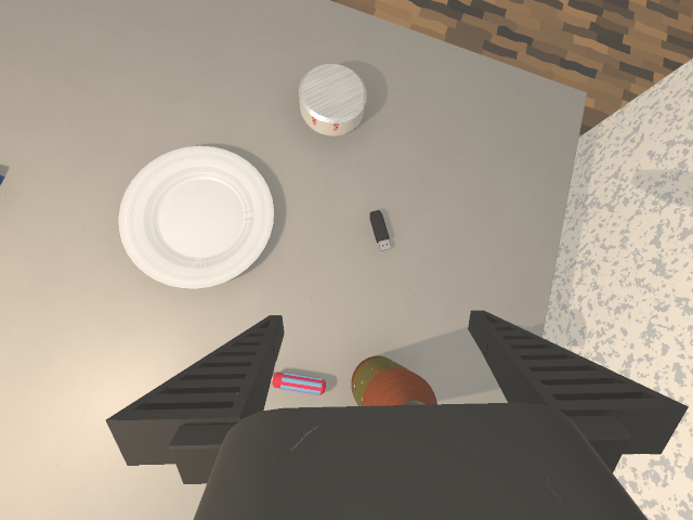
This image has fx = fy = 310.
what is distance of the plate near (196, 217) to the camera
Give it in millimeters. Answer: The depth is 372 mm.
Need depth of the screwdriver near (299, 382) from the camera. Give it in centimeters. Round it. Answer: It's roughly 33 cm from the lens.
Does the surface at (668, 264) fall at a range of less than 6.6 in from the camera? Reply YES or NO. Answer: NO
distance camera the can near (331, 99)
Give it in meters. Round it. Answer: Looks like 0.38 m.
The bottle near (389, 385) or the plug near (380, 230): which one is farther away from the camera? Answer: The plug sits farther back.
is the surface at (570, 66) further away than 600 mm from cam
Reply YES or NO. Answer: YES
